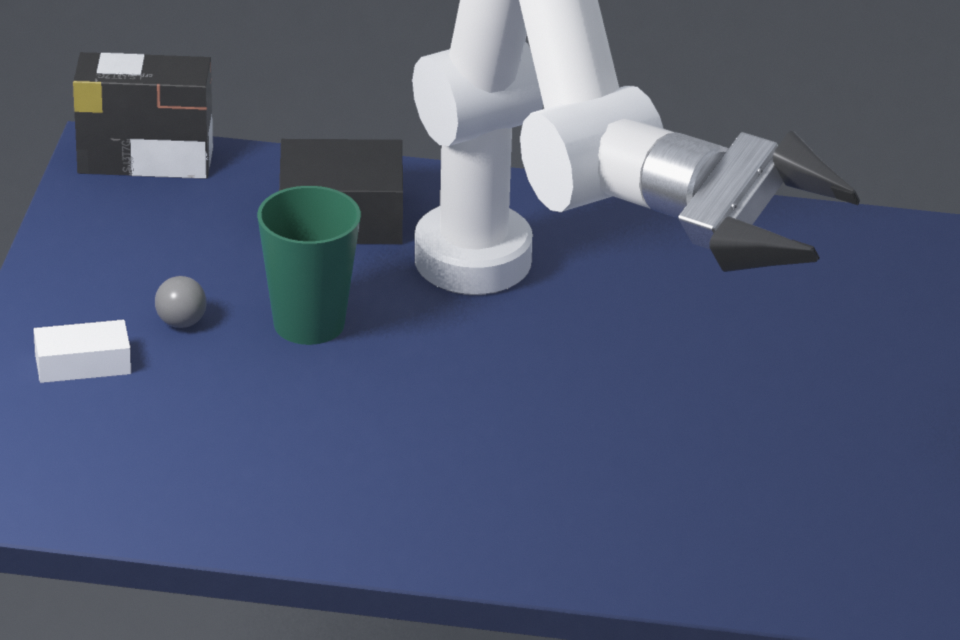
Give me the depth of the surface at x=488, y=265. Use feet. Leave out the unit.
9.9
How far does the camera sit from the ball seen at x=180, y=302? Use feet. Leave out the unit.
9.7
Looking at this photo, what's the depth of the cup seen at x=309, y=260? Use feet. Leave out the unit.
9.6
